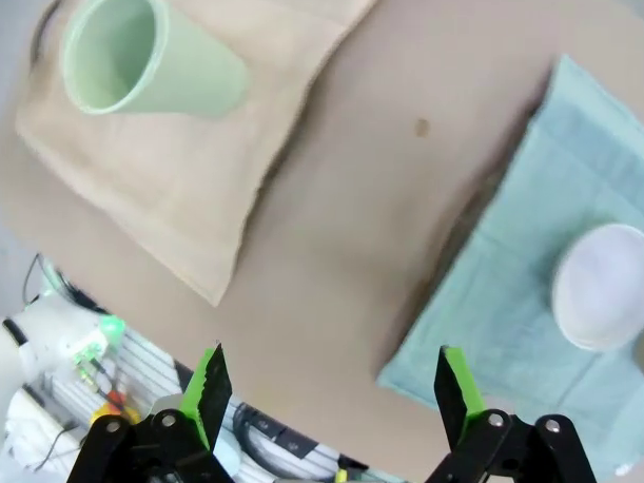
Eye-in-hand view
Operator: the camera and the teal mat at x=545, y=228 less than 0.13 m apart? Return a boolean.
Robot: false
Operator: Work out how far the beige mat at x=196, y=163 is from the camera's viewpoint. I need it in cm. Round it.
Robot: The beige mat at x=196, y=163 sits about 36 cm away.
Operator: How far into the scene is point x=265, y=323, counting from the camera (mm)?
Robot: Roughly 392 mm.
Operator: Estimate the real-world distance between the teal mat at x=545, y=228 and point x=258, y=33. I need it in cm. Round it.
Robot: Somewhere around 32 cm.
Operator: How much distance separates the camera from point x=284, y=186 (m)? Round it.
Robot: About 0.36 m.
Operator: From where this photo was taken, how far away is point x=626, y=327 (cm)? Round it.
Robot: 27 cm from the camera.
